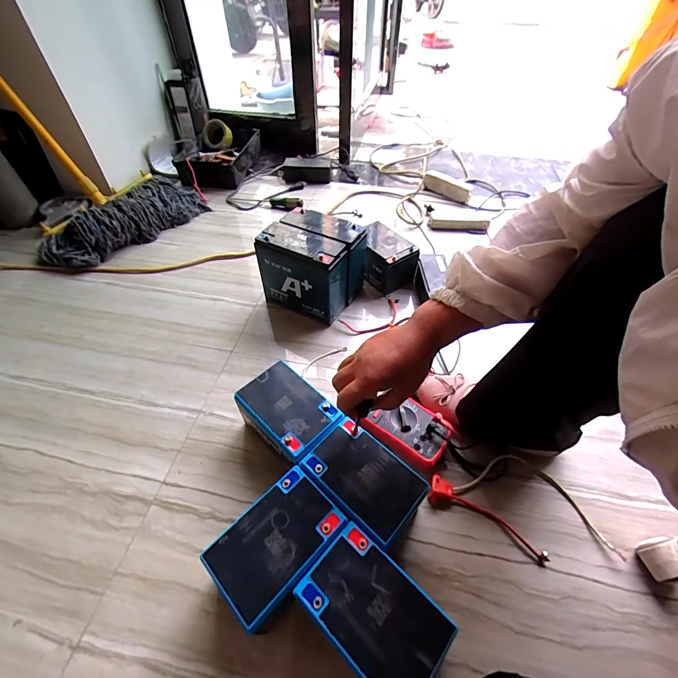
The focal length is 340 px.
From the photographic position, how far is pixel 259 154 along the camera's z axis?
1256 mm

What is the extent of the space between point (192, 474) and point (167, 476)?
3.9cm

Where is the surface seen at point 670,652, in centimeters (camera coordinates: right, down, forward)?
(39.6, 37.5, 40.7)

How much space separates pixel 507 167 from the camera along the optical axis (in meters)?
1.232

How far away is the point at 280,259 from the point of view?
2.213ft

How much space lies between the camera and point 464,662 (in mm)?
400

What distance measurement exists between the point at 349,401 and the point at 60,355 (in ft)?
2.195

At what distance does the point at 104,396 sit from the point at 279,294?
15.36 inches

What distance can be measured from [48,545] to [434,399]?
2.028ft

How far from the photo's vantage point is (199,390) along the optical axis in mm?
652

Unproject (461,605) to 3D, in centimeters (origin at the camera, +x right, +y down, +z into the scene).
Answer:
(15.8, 34.3, 43.9)

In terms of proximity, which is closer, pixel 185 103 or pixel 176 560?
pixel 176 560

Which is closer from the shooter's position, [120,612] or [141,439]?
[120,612]

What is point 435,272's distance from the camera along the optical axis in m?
0.777

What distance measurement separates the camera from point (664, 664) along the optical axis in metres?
0.400

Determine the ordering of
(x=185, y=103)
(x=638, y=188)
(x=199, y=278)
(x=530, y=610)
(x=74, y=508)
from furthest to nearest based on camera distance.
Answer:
(x=185, y=103)
(x=199, y=278)
(x=74, y=508)
(x=530, y=610)
(x=638, y=188)

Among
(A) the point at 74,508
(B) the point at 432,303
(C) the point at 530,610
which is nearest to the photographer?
(B) the point at 432,303

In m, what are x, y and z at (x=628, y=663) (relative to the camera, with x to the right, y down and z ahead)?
(0.342, 0.384, 0.403)

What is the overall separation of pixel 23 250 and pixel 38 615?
92.1 cm

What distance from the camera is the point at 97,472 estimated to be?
0.549 metres

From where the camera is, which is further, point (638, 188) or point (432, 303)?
point (432, 303)

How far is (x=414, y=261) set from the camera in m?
0.784

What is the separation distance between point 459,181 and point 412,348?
3.119 ft
